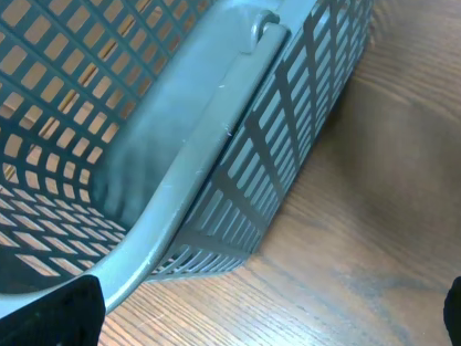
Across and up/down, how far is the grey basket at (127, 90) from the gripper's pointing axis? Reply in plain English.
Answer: It's 0.178 meters left and 0.034 meters down.
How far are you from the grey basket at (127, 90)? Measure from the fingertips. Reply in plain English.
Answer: 0.411 meters in a straight line.
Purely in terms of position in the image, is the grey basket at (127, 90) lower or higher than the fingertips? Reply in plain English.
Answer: In the image, the grey basket at (127, 90) appears higher than the fingertips.
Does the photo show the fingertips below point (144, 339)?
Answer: No.
